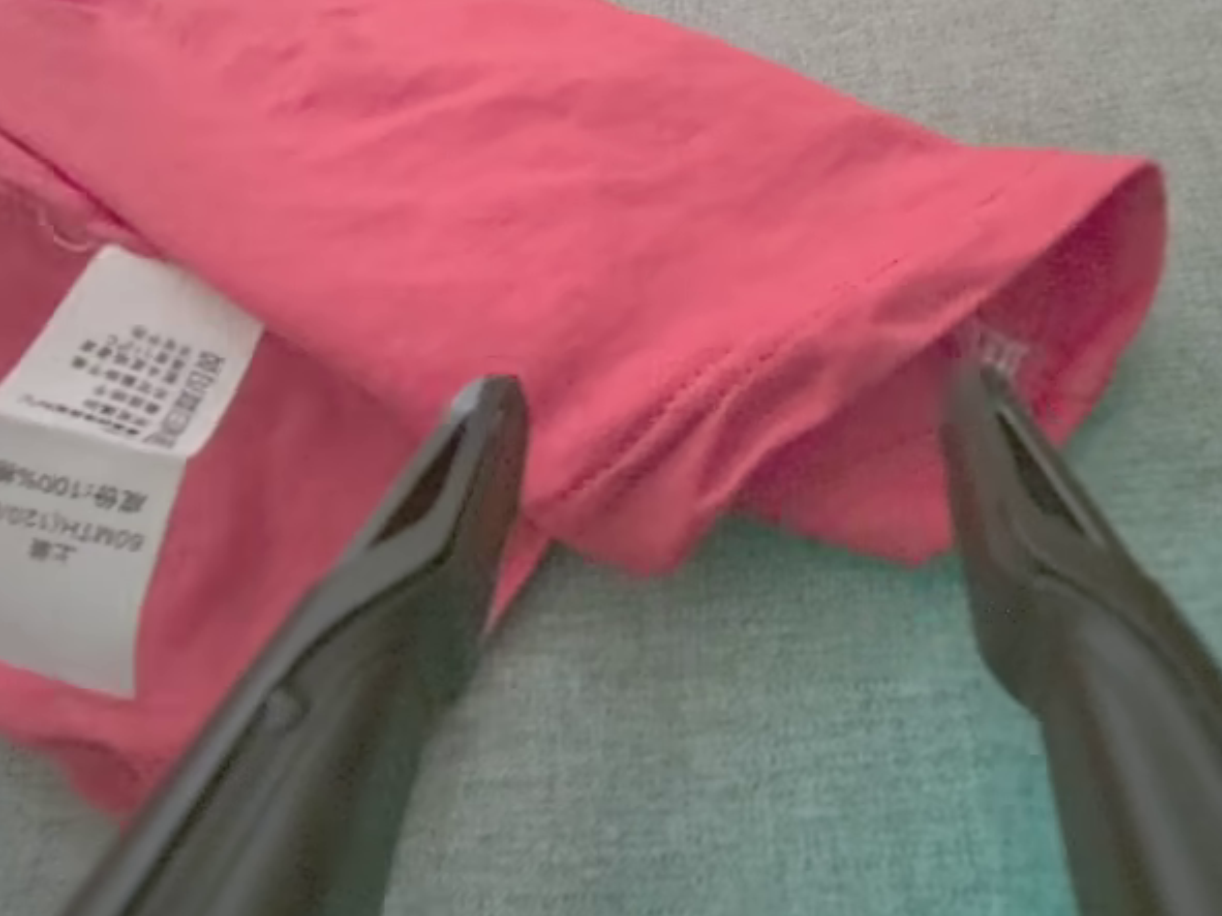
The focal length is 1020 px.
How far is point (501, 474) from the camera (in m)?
0.098
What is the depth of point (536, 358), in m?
0.143
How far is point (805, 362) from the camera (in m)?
0.133
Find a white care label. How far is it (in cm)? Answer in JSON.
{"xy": [87, 460], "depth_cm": 13.4}
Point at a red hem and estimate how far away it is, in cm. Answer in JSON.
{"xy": [838, 327], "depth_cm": 13.4}
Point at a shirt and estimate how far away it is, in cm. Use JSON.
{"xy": [321, 118], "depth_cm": 18.8}
